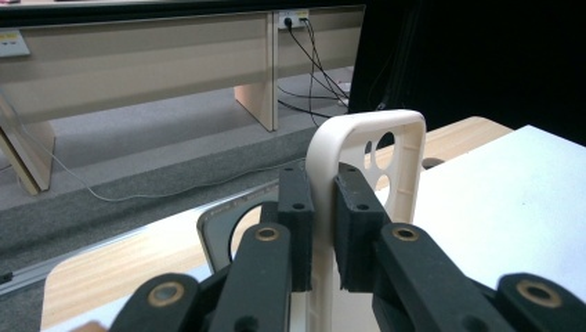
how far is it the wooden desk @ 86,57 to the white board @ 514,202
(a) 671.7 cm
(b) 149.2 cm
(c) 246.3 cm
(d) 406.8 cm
(b) 149.2 cm
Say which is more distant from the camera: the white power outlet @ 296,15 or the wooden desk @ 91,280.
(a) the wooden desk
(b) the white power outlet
(b) the white power outlet
